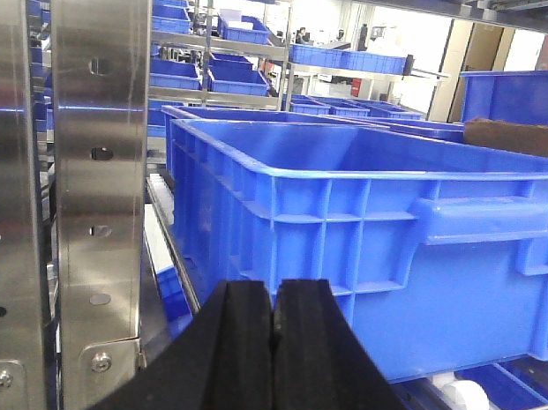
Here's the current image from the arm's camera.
Find out if pixel (253, 139) is farther than 62 in from the camera
Return a boolean. Answer: false
Find the depth of the large blue bin at (372, 248). Answer: 11.8 in
Between pixel (373, 382) and pixel (108, 336), which is at greater depth? Answer: pixel (108, 336)
what depth is pixel (29, 80) at Answer: 7.8 in
